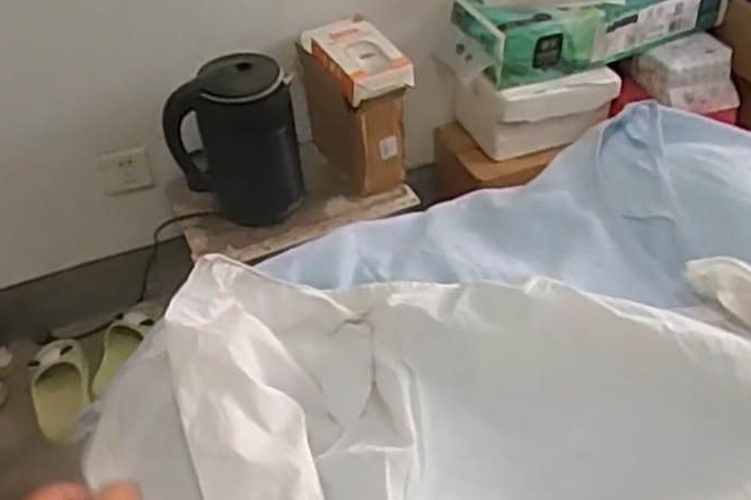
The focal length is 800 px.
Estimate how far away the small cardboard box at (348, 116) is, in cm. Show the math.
Endpoints: (345, 19), (377, 194)
Physical size ~ 31.0 cm
Apparent size = sqrt((377 - 345)**2 + (194 - 19)**2) = 178 px
Depth = focal length * physical size / apparent size = 800 * 31.0 / 178 = 139.3 cm
